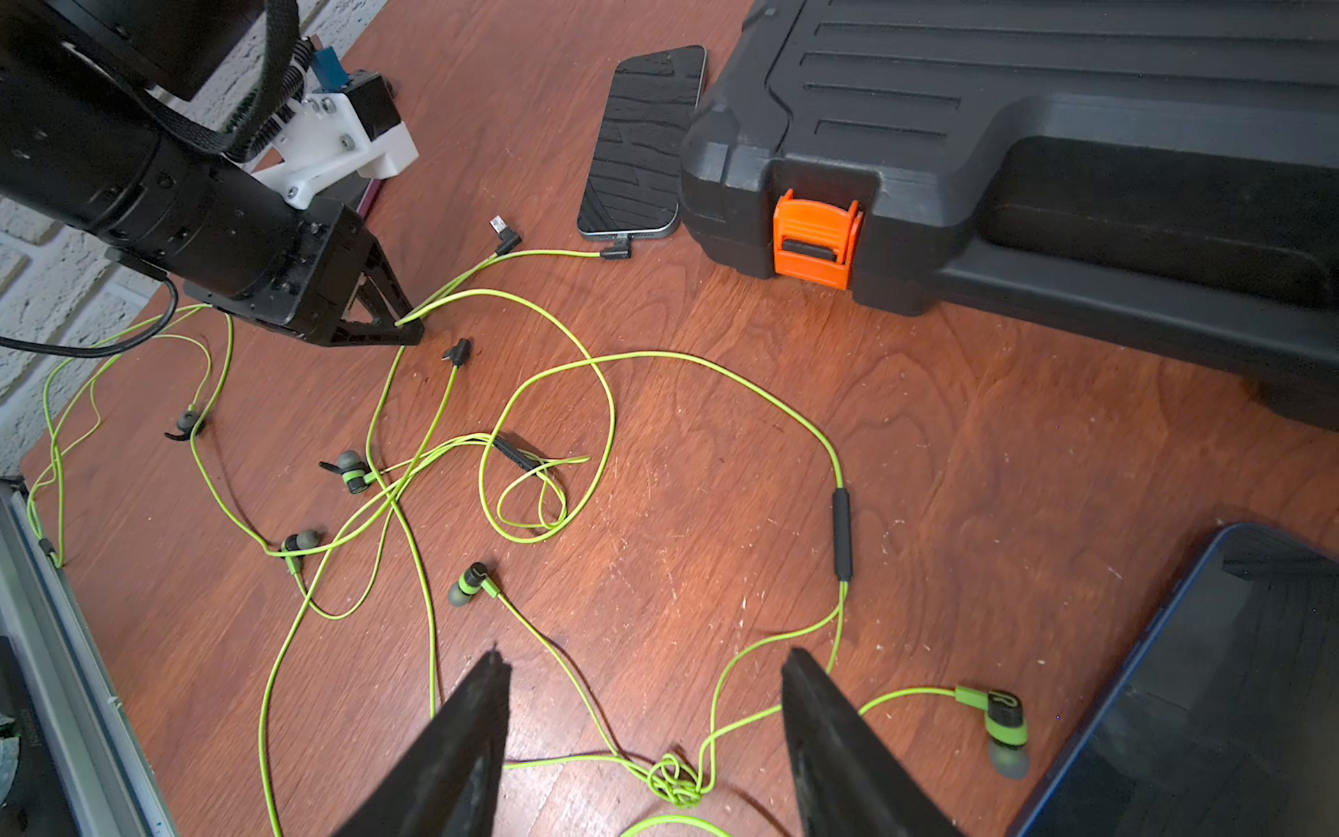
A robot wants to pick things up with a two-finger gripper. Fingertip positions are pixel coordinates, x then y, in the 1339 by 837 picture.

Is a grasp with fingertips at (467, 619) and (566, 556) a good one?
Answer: No

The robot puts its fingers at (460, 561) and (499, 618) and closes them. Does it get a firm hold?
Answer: Yes

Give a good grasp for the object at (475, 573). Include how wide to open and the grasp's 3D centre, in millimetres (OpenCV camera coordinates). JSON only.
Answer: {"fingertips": [[469, 553], [476, 624]], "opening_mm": 34, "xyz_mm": [-91, 86, 245]}

